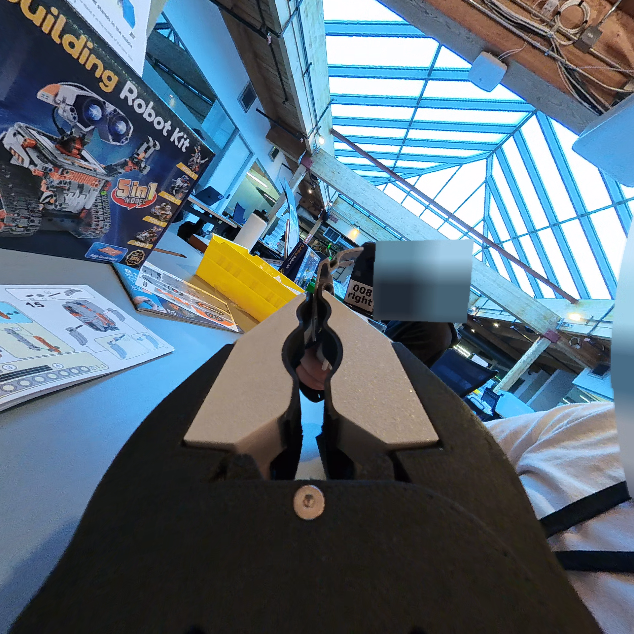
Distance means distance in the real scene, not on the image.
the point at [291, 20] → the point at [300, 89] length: 110.7 cm
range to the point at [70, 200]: 29.2 cm
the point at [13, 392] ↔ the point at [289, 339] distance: 17.8 cm
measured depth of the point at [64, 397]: 18.2 cm
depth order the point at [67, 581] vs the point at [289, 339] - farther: The point at [289, 339]
